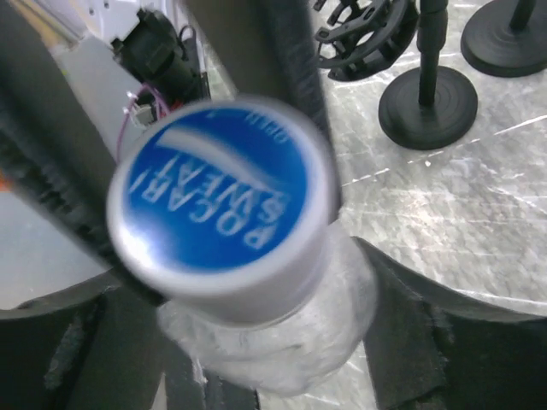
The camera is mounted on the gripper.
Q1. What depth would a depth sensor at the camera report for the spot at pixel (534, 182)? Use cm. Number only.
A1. 34.3

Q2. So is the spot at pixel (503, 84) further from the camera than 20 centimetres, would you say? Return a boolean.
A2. true

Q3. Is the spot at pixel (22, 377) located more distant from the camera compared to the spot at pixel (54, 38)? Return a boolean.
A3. false

